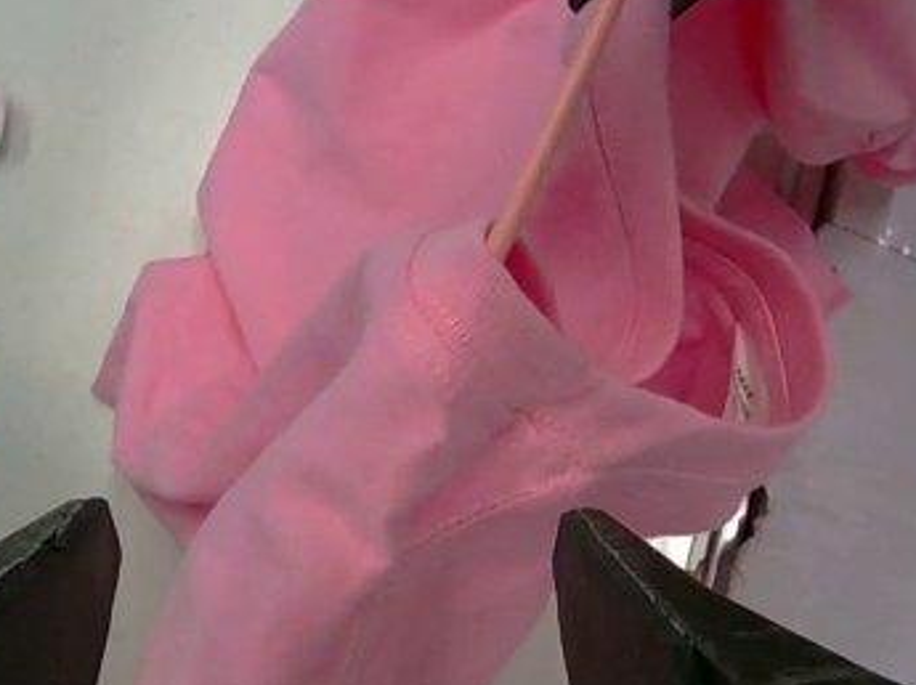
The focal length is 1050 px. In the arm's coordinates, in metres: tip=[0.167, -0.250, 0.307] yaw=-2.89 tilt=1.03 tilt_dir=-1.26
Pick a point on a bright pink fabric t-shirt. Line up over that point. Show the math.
Bright pink fabric t-shirt: pixel (367, 415)
Where the gripper would land: (359, 537)
Error right in the picture ~ 0.002 m
Error up in the picture ~ 0.021 m
Picture right, in the arm's axes = (cos(yaw), sin(yaw)) = (cos(-2.89), sin(-2.89)) = (-0.969, -0.249)
Picture up, in the arm's axes = (-sin(yaw), cos(yaw)) = (0.249, -0.969)
Move = error right * picture right + error up * picture up = 0.002 * (-0.969, -0.249) + 0.021 * (0.249, -0.969) = (0.003, -0.021) m
Goal = tip + move = (0.167, -0.250) + (0.003, -0.021) = (0.170, -0.271) m
Distance to move = sqrt(0.003**2 + (-0.021)**2) = 0.021 m
Lined up before moving (within 0.02 m)? 0.021 >= 0.02, so no
